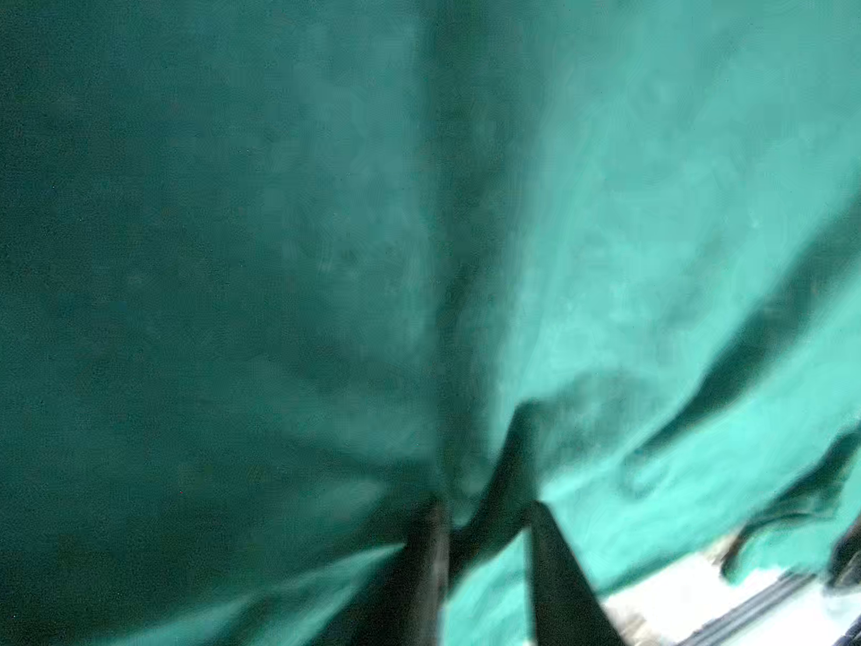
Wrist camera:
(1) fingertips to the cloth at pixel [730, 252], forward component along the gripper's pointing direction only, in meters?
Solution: 0.024
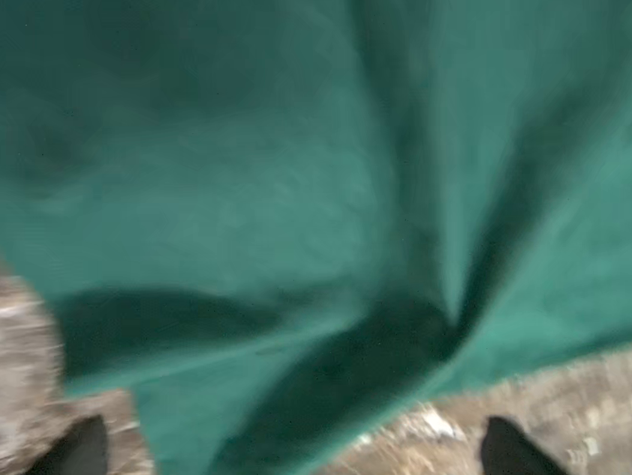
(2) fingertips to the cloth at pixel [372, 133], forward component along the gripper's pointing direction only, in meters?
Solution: 0.082
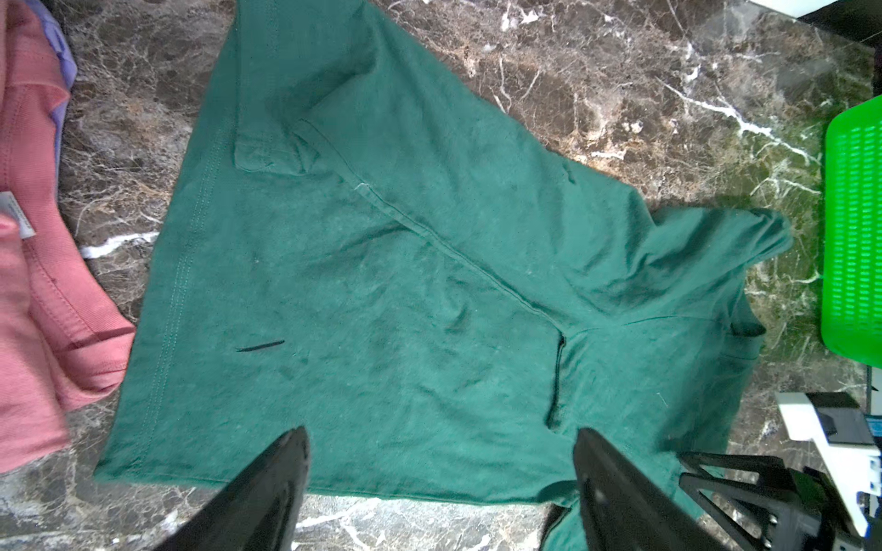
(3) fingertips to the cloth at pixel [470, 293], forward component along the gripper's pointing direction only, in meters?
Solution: 0.181
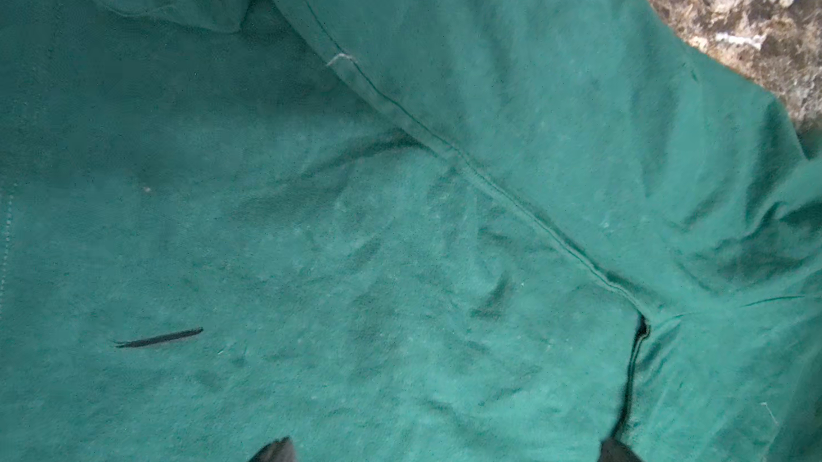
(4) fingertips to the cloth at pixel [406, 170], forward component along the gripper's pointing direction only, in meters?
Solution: 0.123
